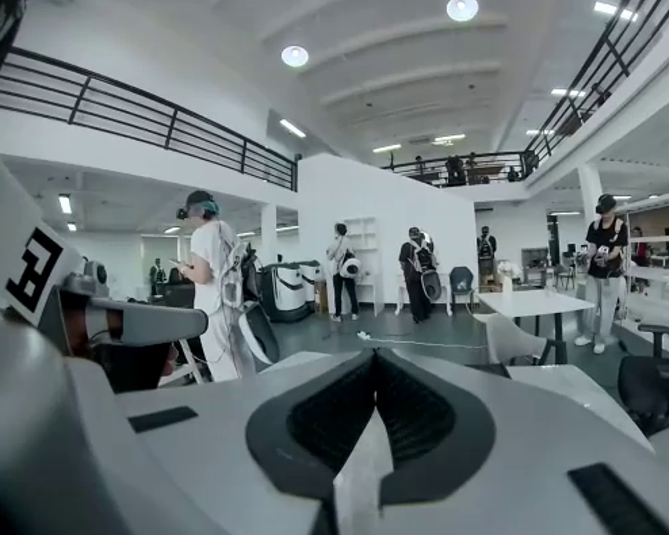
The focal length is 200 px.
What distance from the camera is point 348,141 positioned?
7.308 meters

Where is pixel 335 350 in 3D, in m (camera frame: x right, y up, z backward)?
(-0.013, -1.056, -2.564)

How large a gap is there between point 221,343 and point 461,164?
20.545ft

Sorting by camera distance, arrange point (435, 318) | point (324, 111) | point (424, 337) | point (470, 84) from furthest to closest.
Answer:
point (324, 111), point (470, 84), point (435, 318), point (424, 337)

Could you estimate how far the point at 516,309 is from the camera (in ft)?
3.262

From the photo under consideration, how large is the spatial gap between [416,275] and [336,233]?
1916 millimetres

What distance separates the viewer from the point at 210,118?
3.236 m

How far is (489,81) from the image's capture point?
3.439m

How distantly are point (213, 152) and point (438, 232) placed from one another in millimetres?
4501

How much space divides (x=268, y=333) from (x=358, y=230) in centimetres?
303.3

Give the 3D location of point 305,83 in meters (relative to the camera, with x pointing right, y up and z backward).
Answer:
(-1.141, 5.457, -4.834)

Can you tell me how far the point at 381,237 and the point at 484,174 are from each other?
3716 mm

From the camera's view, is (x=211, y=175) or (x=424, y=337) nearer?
(x=424, y=337)

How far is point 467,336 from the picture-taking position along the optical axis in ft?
7.600

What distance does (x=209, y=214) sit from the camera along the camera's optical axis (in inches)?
52.50

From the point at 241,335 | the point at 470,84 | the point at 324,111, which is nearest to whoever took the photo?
the point at 241,335

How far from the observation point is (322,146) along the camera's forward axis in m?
6.831

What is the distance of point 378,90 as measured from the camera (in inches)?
190.99

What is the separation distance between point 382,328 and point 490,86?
7458 mm

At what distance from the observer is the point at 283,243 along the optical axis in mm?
6894

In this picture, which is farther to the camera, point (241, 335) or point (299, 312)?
point (299, 312)

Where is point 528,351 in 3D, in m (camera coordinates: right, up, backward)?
(1.059, -0.516, -0.797)

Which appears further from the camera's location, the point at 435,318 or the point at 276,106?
the point at 276,106
